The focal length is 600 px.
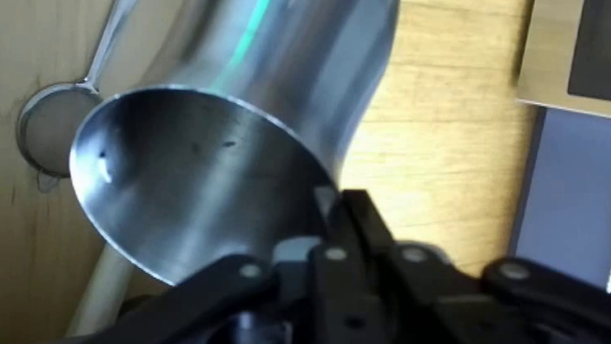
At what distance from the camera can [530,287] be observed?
0.121 meters

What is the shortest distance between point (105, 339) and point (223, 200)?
10.1 centimetres

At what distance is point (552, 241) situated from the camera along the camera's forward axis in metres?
1.615

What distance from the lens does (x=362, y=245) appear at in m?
0.141

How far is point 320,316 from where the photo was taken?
0.328ft

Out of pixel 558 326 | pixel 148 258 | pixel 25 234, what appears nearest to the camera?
pixel 558 326

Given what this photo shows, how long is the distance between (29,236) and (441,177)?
1.233 m

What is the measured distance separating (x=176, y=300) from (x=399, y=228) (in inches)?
57.43

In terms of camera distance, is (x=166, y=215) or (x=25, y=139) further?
(x=25, y=139)

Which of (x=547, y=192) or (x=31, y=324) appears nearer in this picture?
(x=31, y=324)

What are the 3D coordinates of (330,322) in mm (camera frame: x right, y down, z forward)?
(4, 24, 98)

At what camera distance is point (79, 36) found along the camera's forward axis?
44.4 cm

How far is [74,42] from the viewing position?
443 millimetres

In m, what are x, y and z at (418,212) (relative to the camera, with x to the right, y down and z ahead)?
(0.275, 0.100, 1.558)

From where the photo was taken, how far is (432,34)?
1425 millimetres

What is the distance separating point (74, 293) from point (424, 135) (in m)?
1.119

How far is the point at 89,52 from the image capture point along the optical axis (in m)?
0.451
